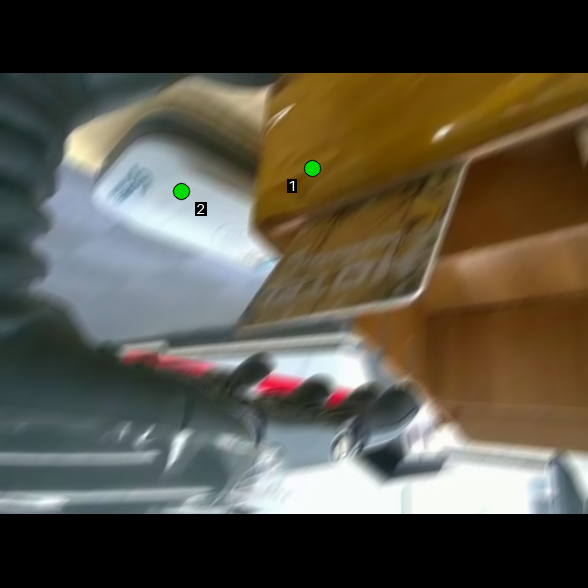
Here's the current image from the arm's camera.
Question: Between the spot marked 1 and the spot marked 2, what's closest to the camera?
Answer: spot marked 1

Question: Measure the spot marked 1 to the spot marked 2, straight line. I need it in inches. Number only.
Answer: 3.7

